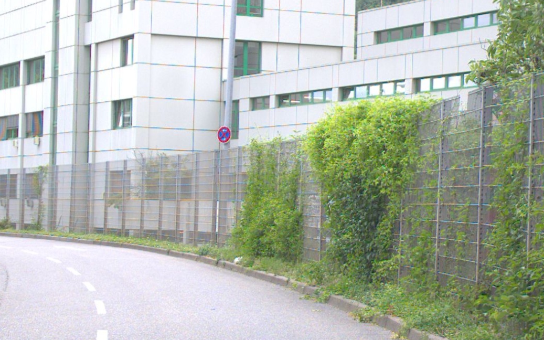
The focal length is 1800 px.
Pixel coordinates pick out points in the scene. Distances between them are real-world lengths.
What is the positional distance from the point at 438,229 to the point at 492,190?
11.4ft

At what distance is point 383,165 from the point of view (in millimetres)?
24747

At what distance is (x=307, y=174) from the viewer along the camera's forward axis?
113 feet

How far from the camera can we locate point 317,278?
30.9 m

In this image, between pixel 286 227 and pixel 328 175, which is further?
pixel 286 227

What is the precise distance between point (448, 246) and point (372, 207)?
5.10 meters

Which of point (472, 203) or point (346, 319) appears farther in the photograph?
point (346, 319)

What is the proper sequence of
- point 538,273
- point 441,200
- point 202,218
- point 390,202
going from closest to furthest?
1. point 538,273
2. point 441,200
3. point 390,202
4. point 202,218

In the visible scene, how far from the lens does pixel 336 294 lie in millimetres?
26747

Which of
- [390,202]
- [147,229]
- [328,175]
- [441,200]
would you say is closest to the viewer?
[441,200]

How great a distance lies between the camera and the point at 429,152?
2260 cm

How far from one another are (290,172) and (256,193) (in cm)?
425

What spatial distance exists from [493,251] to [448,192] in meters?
3.17

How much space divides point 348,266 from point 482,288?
381 inches

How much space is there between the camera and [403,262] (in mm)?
24515

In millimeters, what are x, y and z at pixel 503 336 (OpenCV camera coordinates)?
(2084, 1485, 16155)

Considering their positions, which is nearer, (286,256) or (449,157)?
(449,157)

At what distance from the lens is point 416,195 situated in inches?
932

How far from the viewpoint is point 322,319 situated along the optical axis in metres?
22.4

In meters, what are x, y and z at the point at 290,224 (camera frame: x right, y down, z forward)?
(0.38, 1.08, 36.09)

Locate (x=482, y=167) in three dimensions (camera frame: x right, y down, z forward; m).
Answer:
(2.31, -0.03, 19.72)

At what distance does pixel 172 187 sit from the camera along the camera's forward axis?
5207 centimetres

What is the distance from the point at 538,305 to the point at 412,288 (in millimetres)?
6216
